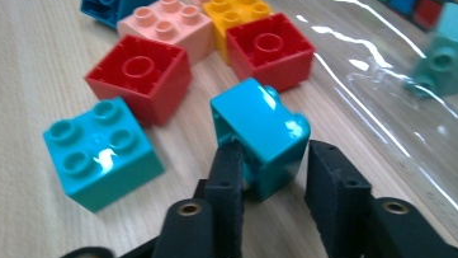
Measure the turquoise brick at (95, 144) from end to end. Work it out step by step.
Actual size ≈ 3.5 cm
Edges: (79, 115), (122, 194)
Size in pixels = √((122 - 79)² + (194 - 115)²) = 90 px
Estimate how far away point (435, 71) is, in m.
0.122
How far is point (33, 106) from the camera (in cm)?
13.6
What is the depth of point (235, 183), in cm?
6.8
